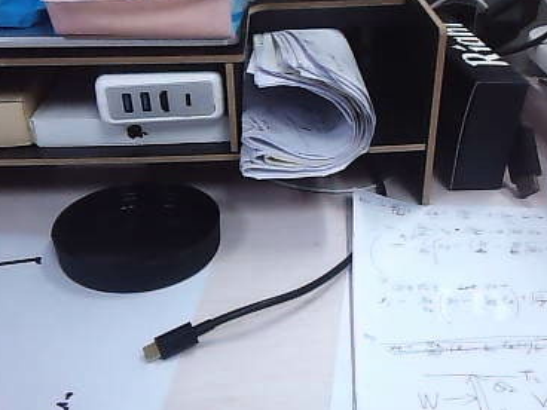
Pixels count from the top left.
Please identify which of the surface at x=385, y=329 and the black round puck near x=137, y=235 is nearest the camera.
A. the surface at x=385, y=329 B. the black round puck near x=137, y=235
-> A
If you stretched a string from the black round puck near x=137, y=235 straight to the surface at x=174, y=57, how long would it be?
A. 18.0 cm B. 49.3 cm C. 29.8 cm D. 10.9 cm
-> D
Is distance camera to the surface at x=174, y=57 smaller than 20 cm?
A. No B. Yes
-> A
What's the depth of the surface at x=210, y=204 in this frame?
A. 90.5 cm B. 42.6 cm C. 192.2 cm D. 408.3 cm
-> B
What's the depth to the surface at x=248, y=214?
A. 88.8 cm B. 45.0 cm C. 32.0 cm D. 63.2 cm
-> B
